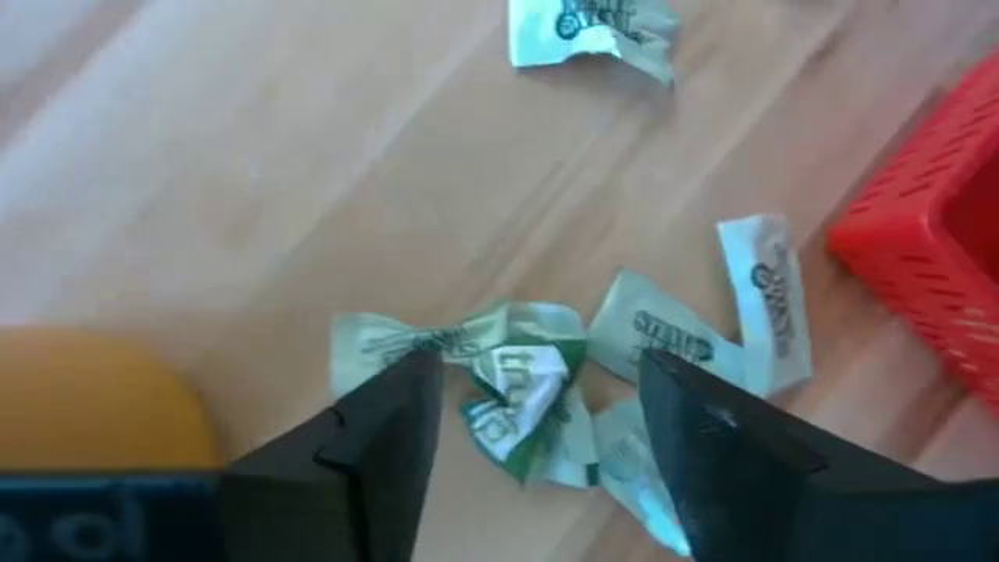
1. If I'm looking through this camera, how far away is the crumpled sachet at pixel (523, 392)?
6.2 inches.
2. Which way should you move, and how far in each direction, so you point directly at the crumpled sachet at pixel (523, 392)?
0.2 inches to the left; 1.1 inches down.
